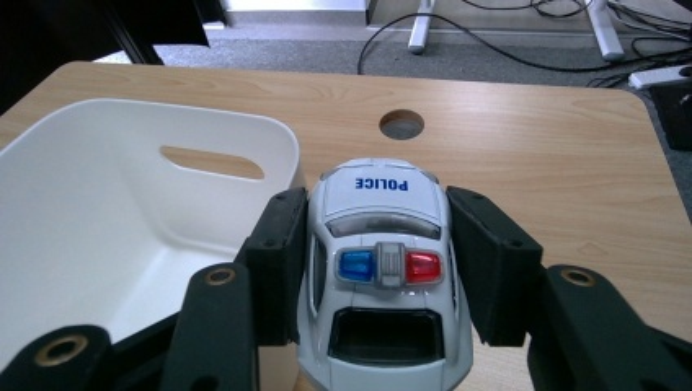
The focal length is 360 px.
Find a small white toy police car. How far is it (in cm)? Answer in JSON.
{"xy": [385, 323], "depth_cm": 7.8}
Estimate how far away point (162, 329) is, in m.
0.065
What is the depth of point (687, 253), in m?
0.276
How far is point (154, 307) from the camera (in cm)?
29.1
